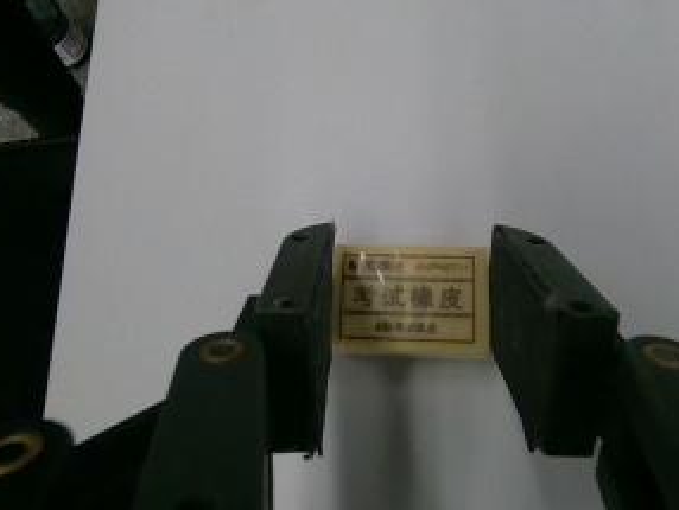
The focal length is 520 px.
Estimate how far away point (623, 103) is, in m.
0.13
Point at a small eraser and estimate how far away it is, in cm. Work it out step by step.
Location: (411, 300)
Opposite edges: (409, 354), (411, 247)
Size in the image = sqrt((411 - 409)^2 + (354 - 247)^2) = 107 px
Actual size: about 1.8 cm
Distance = focal length * actual size / size in the image = 520 * 1.8 / 107 = 8.7 cm
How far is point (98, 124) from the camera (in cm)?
14.2
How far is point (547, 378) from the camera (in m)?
0.07
